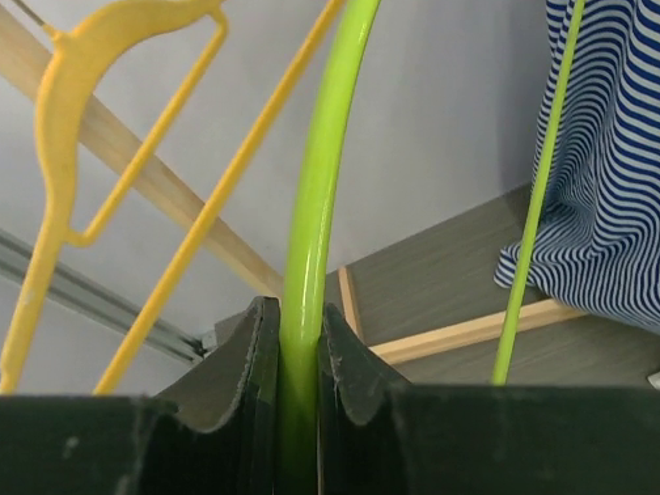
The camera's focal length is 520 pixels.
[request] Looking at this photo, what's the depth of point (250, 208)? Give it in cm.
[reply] roughly 58.6 centimetres
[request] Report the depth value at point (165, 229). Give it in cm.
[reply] roughly 57.6 centimetres
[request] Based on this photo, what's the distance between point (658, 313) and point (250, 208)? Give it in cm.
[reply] roughly 39.9 centimetres
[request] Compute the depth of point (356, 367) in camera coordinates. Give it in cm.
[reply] roughly 9.2 centimetres
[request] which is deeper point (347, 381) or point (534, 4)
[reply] point (534, 4)
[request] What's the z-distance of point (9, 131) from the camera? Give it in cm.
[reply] roughly 42.6 centimetres
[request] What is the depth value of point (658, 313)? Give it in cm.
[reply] roughly 39.2 centimetres
